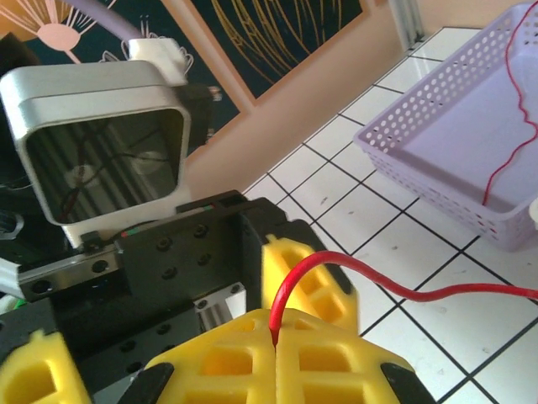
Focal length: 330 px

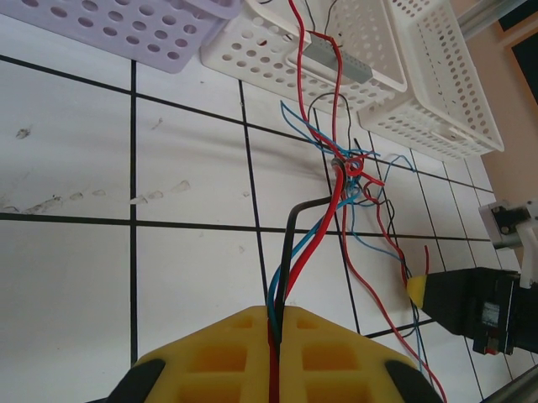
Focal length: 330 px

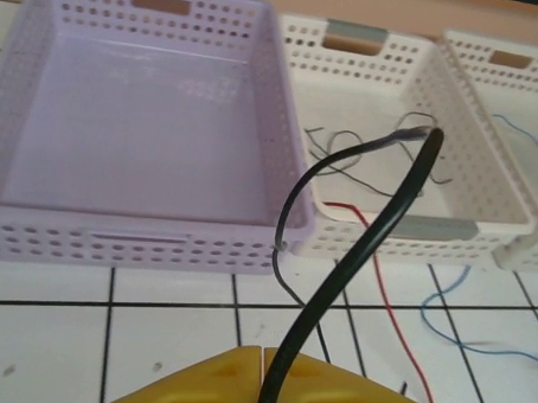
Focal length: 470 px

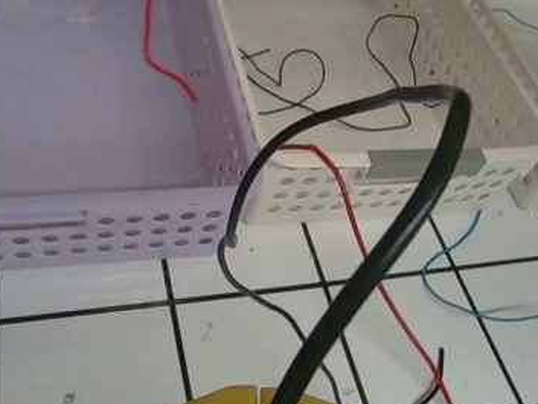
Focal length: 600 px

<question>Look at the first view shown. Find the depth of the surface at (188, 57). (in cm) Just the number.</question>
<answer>62</answer>
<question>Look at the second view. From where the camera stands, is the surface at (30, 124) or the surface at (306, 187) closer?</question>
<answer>surface at (30, 124)</answer>
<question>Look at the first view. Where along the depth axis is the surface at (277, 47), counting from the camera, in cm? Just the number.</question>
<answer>69</answer>
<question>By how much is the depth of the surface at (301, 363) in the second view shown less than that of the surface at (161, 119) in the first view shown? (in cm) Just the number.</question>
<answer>3</answer>
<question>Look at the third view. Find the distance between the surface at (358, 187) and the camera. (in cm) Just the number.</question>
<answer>50</answer>
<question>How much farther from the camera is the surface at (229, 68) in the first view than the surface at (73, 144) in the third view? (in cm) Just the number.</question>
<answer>23</answer>
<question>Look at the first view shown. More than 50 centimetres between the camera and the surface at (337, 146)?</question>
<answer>Yes.</answer>
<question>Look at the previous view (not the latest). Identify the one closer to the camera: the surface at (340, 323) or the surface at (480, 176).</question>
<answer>surface at (340, 323)</answer>
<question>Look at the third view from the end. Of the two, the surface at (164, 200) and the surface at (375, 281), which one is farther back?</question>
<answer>surface at (375, 281)</answer>
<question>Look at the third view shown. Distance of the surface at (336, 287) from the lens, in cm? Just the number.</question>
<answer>7</answer>
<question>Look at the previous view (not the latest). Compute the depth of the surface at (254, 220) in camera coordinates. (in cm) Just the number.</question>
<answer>44</answer>
